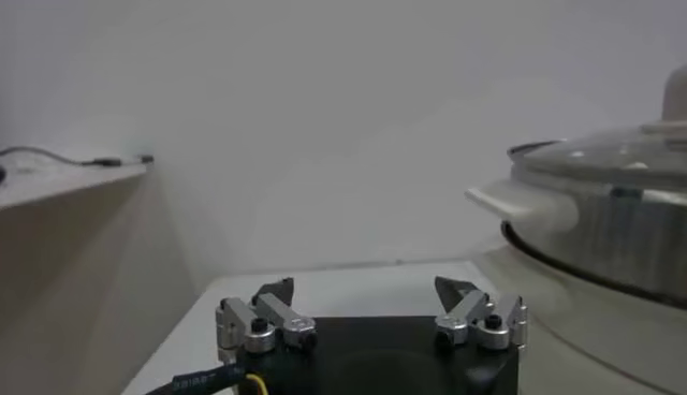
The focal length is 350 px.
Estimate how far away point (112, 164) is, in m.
0.54
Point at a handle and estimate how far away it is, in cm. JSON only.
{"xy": [530, 206], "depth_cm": 22.7}
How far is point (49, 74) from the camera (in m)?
0.56
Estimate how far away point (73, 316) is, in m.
0.65
